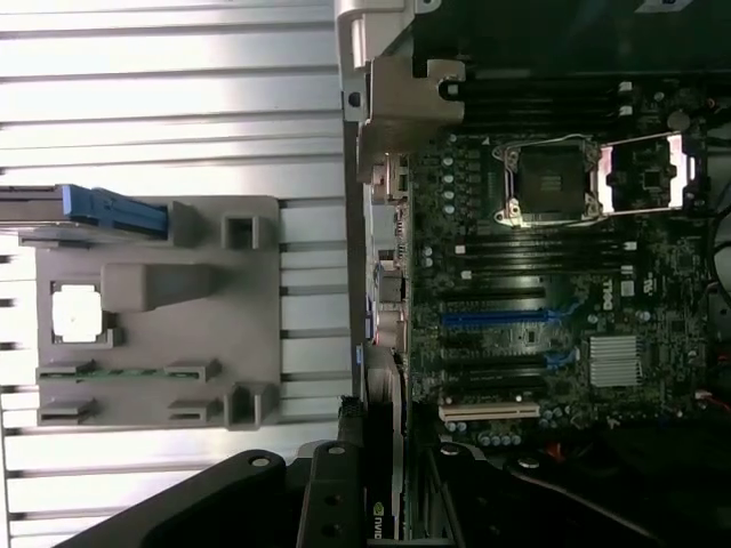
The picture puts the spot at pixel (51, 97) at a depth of 41 cm.
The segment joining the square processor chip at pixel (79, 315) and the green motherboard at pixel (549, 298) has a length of 41 cm.
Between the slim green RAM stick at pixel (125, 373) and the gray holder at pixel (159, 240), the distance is 12 cm.
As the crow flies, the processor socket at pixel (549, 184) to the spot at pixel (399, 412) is 32 cm.
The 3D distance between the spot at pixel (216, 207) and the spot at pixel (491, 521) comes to 38 cm.
